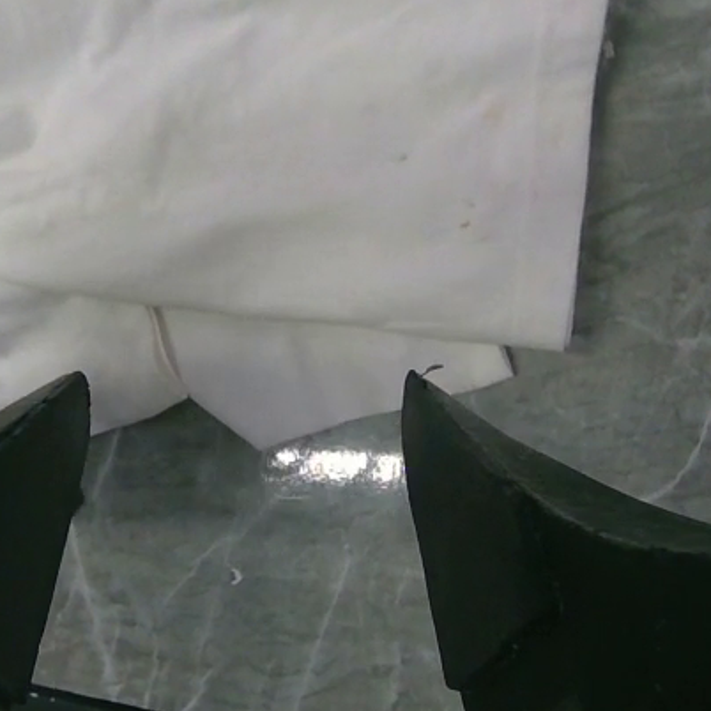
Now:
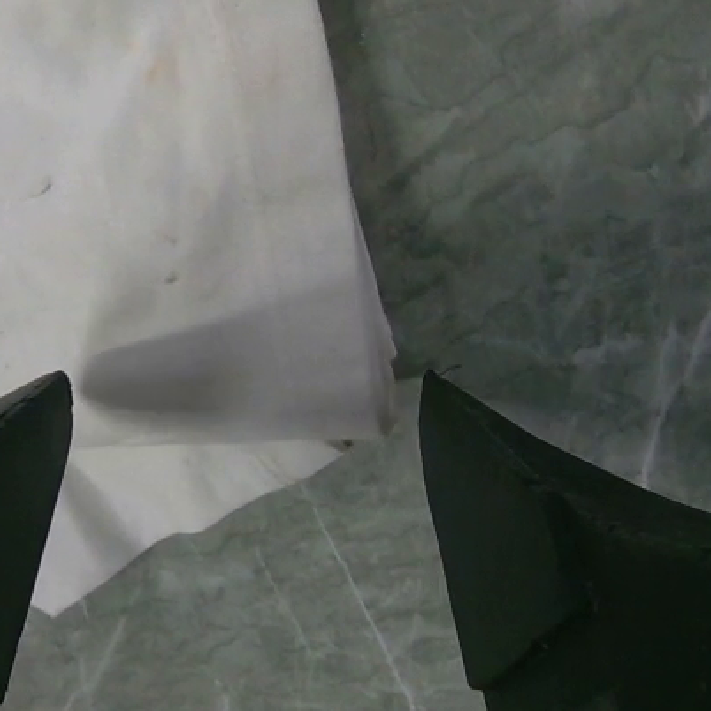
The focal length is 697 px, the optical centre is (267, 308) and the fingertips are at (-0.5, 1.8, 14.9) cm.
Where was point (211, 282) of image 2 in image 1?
[487, 232]
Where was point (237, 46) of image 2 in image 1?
[541, 115]
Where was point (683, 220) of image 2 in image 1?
out of view
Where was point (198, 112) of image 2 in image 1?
[508, 142]
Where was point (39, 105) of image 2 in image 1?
[414, 114]
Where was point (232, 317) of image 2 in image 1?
[494, 255]
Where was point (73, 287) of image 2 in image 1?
[401, 215]
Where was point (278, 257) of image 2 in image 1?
[532, 228]
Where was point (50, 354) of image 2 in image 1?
[371, 251]
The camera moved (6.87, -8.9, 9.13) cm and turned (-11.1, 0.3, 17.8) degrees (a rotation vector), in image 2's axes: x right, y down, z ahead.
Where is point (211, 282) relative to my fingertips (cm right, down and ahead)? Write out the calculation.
Match in image 1: (487, 232)
Lens distortion: small
Corrected for the turn = (487, 232) rotated by (11.1, -0.3, -17.8) degrees = (437, 25)
Shift in y = 25 - 282 = -257 px
Pixels from centre = 25 - 308 = -283 px
Depth = (focal length × move down - pixels from centre × move ahead) / shift = (697 × (-8.9) - (-283) × 9.13) / (-257) = (-6203.3 - (-2583.79)) / (-257) = -3619.51 / (-257) = 14.1 cm
Right of the camera = (x - centre x) × depth / focal length = (211 - 267) × 14.1 / 697 = -1.1 cm
Down from the camera = (y - centre y) × depth / focal length = (282 - 308) × 14.1 / 697 = -0.5 cm
Offset = (right, down, depth) - fingertips = (-1.1, -0.5, 14.1) - (-0.5, 1.8, 14.9) = (-0.6, -2.3, -0.8) cm
Between the fingers? no
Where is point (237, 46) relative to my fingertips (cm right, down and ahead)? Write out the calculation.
Match in image 1: (541, 115)
Lens distortion: small
Corrected for the turn = (541, 115) rotated by (11.1, -0.3, -17.8) degrees = (461, -122)
Shift in x = 461 - 237 = 224 px
Pixels from centre = 461 - 267 = 194 px
Depth = (focal length × move right - pixels from centre × move ahead) / shift = (697 × 6.87 - 194 × 9.13) / 224 = (4788.39 - 1771.22) / 224 = 3017.17 / 224 = 13.5 cm
Right of the camera = (x - centre x) × depth / focal length = (237 - 267) × 13.5 / 697 = -0.6 cm
Down from the camera = (y - centre y) × depth / focal length = (46 - 308) × 13.5 / 697 = -5.1 cm
Offset = (right, down, depth) - fingertips = (-0.6, -5.1, 13.5) - (-0.5, 1.8, 14.9) = (-0.1, -6.9, -1.4) cm
Between the fingers? no
